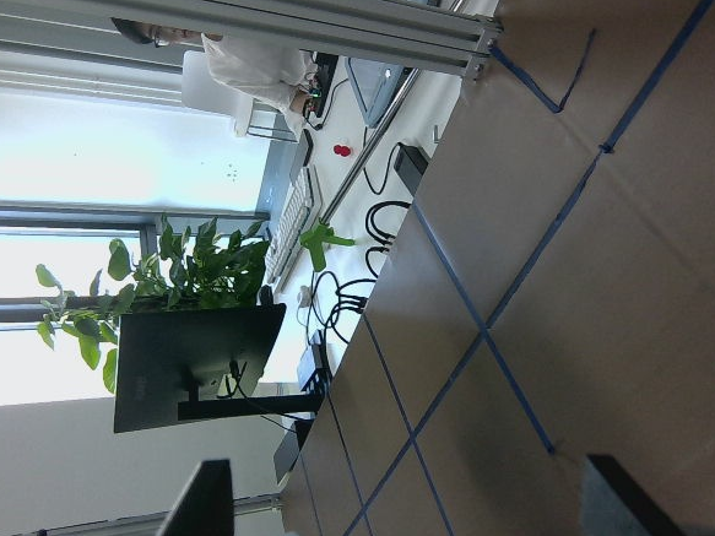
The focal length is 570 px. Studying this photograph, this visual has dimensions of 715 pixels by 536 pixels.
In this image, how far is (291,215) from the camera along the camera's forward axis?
1491 millimetres

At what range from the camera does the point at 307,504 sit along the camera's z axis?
1.27 m

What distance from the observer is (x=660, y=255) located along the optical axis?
454mm

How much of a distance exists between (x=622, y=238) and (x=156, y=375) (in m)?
0.98

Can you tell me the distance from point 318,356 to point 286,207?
17.40 inches

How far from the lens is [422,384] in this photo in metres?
0.80

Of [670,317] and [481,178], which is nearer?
[670,317]

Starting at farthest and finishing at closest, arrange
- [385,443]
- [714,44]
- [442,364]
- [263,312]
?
[263,312], [385,443], [442,364], [714,44]

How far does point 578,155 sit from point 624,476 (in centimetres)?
45.5

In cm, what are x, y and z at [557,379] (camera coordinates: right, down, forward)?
(19.8, 11.1, 56.1)

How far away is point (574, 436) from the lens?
0.54 meters

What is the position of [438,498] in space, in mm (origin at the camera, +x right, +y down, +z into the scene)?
(109, 310, 766)

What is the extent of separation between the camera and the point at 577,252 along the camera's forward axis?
536 millimetres

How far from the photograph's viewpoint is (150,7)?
19.89 inches

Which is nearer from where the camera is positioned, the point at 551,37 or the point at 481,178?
the point at 551,37

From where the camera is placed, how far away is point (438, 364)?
760 millimetres

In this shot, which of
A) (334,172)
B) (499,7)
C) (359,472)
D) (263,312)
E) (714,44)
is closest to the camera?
(714,44)

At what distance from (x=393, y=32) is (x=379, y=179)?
18.59 inches

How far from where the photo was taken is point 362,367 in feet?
3.23

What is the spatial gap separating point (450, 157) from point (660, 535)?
25.57 inches

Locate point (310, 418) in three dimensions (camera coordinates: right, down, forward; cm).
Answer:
(-10.6, 34.2, 129.4)

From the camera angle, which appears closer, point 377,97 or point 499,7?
point 499,7

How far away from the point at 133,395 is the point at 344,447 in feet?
1.57
